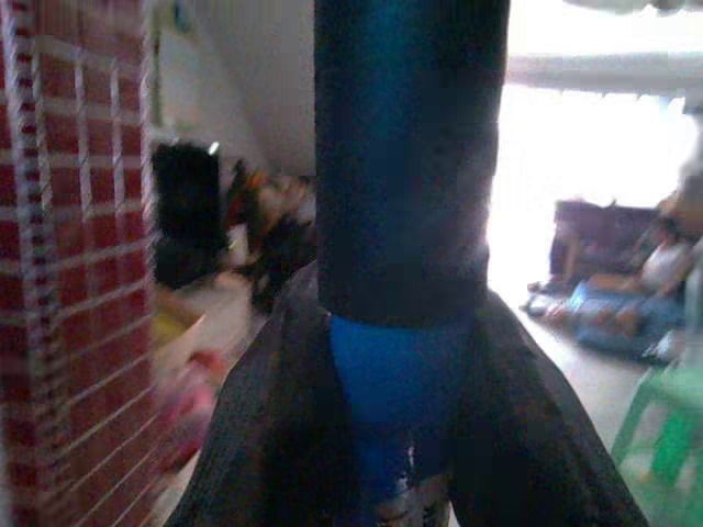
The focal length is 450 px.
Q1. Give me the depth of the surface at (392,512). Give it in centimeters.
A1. I'd estimate 7.0 cm.

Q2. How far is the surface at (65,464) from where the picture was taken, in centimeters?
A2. That's 46.6 cm.

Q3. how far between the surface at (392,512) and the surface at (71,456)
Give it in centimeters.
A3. Roughly 53.2 cm in a straight line.

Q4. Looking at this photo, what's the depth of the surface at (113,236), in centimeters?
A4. Depth: 50.2 cm.

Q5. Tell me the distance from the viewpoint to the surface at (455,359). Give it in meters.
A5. About 0.065 m from the camera.

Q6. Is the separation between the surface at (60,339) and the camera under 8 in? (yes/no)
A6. No

